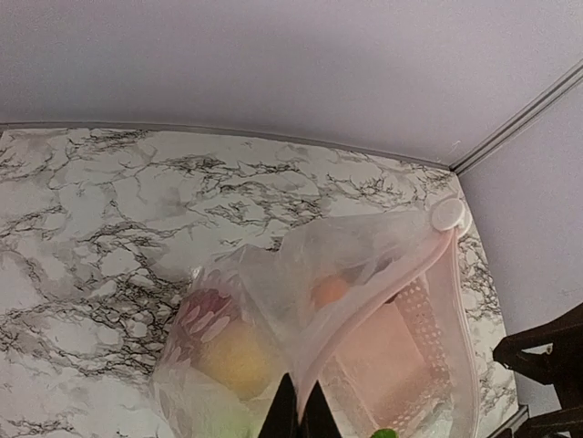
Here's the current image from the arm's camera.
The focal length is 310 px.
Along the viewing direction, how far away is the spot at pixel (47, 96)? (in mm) Roughly 374 mm.
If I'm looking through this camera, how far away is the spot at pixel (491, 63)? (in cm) Looks like 48.0 cm.
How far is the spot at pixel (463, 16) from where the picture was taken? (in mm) Somewhere near 386 mm.
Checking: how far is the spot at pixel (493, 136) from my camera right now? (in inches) Estimated at 28.0 in.
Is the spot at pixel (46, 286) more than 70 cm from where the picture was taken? no
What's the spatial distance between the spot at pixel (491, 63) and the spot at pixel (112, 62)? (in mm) Close to 693 mm.
